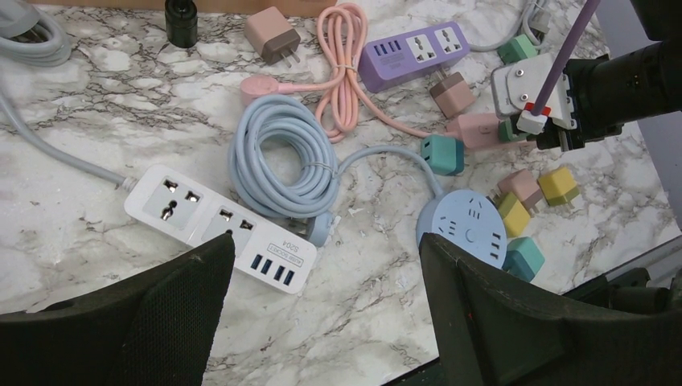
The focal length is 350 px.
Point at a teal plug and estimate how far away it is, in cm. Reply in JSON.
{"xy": [441, 148], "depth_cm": 40.7}
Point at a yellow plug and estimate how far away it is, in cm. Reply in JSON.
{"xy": [557, 182], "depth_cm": 47.6}
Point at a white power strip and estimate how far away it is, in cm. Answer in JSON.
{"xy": [171, 203], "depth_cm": 27.8}
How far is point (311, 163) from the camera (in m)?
0.331
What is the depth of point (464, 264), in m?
0.103
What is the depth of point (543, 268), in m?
0.466
